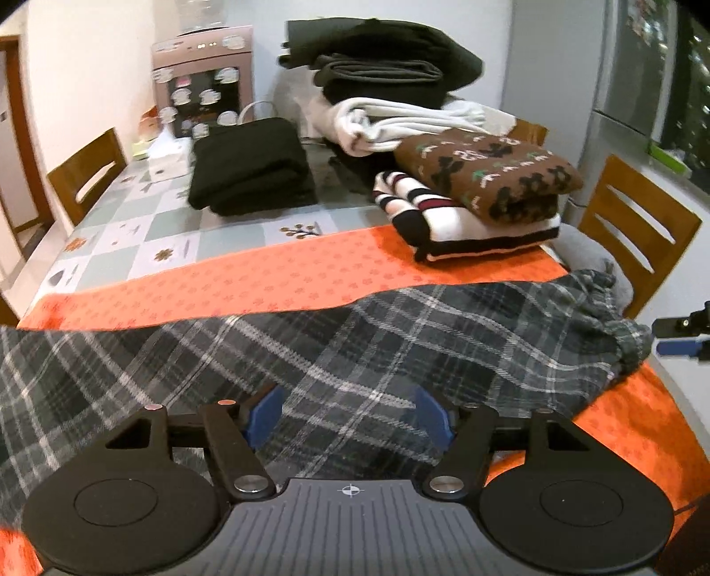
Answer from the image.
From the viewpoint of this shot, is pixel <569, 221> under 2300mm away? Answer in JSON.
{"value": true}
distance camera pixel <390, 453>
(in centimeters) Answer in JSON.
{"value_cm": 21.2}
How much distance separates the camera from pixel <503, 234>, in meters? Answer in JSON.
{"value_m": 0.378}
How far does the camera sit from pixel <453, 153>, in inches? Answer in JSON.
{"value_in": 14.4}
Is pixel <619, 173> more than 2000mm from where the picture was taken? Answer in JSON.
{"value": false}
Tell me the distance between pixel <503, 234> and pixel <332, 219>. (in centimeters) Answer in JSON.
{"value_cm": 24.5}
